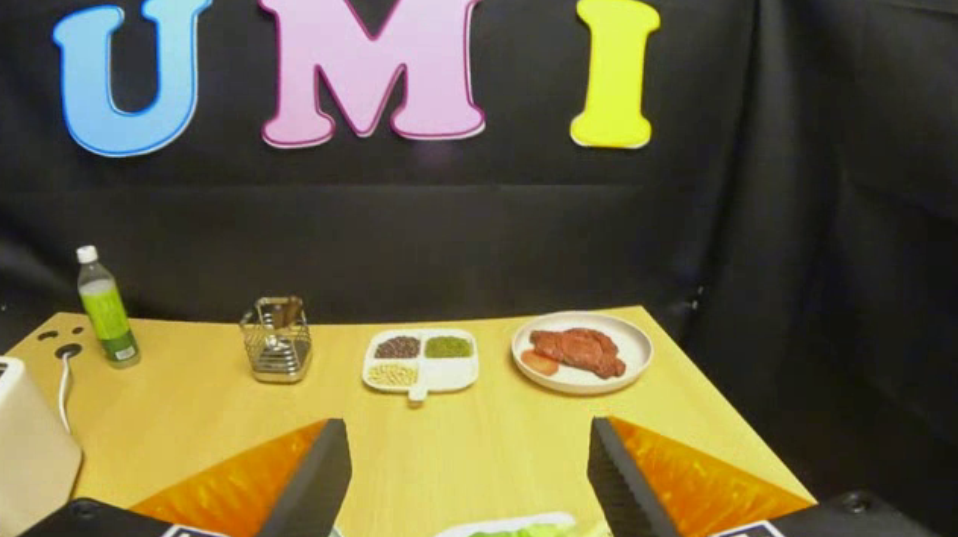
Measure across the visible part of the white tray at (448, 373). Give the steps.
Actual size: about 16.2 cm
Opposite edges: (363, 366), (479, 366)
Size in the image = 479 - 363 = 116 px
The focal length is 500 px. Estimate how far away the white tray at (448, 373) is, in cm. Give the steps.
Depth = focal length * actual size / size in the image = 500 * 16.2 / 116 = 69.8 cm
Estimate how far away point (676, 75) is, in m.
0.84
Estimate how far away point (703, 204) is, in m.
0.93
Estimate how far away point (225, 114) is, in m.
0.73
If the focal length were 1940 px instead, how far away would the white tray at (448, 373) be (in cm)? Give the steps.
Depth = focal length * actual size / size in the image = 1940 * 16.2 / 116 = 270.9 cm
